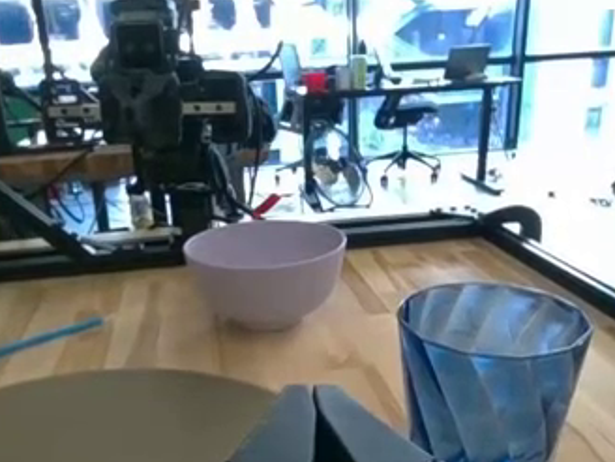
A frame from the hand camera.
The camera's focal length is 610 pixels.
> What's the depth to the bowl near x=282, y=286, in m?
0.504 meters
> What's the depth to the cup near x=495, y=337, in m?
0.314 meters
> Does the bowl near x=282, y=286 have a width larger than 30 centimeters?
no
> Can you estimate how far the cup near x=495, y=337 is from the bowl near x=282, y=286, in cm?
22.0 centimeters
